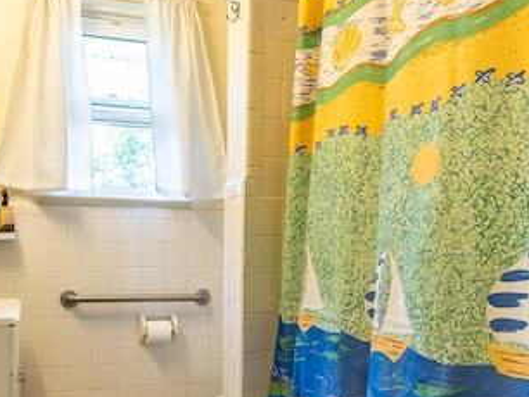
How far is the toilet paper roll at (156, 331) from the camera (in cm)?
221.5
